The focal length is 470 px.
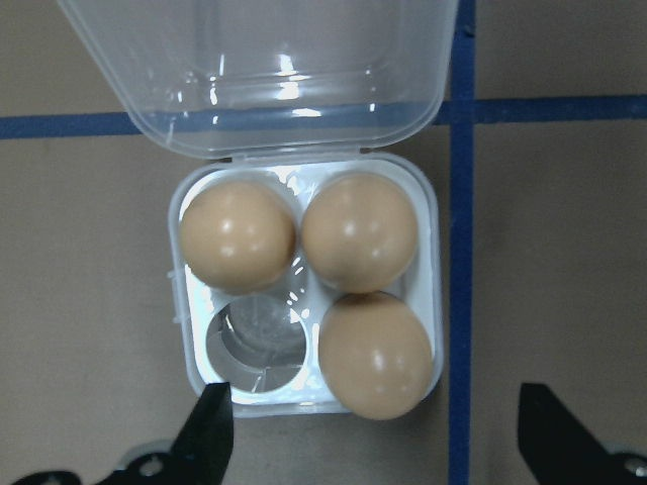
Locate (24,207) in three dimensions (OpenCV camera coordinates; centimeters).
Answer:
(-13.9, -1.6, 21.5)

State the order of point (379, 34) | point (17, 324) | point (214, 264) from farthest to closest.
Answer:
1. point (17, 324)
2. point (379, 34)
3. point (214, 264)

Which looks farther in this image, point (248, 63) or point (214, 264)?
point (248, 63)

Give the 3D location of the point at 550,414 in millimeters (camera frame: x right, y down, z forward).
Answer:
(57, 44, 119)

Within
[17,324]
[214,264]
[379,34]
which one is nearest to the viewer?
[214,264]

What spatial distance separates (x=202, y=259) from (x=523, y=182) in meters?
0.14

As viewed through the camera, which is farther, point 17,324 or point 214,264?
point 17,324

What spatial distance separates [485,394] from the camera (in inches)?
8.54

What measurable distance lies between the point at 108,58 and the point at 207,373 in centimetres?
14.1

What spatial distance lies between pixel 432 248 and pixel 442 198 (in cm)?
3.6

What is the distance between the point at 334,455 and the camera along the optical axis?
8.84 inches

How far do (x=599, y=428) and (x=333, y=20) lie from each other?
0.719 feet

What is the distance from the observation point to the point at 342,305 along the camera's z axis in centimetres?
17.5

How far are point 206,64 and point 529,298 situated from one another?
17.5 cm

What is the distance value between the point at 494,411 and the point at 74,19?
25.6 cm

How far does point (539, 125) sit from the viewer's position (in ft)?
0.65

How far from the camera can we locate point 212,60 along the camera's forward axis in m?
0.20

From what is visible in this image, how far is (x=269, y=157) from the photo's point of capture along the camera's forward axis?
17.3cm

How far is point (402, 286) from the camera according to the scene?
0.18 m

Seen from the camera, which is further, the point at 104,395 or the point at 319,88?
the point at 104,395

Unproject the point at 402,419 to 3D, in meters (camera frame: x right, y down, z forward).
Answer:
(0.035, 0.084, 0.221)

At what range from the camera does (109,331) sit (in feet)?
0.73

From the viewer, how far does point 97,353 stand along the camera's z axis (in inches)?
8.78
